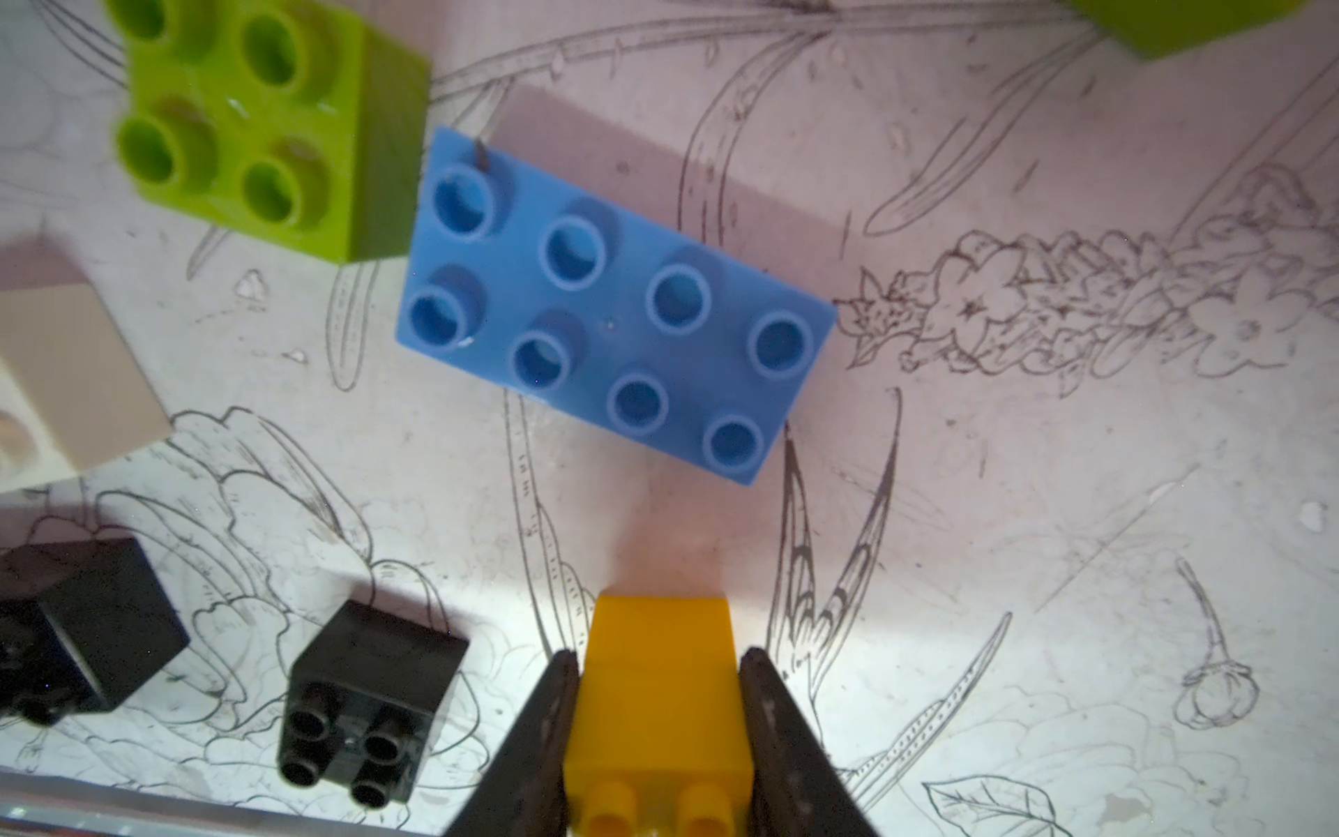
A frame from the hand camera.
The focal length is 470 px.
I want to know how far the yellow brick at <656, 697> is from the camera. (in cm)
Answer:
8.6 centimetres or so.
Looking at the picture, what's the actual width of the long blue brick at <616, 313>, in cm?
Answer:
About 3.1 centimetres across.
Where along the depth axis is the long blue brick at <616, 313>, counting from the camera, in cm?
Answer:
7.2 centimetres or so.
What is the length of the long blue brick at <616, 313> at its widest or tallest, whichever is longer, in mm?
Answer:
close to 63 millimetres
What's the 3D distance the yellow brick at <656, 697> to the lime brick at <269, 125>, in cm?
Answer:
Estimated: 10.3 centimetres.
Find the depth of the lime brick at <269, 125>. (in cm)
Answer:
About 6.5 centimetres.
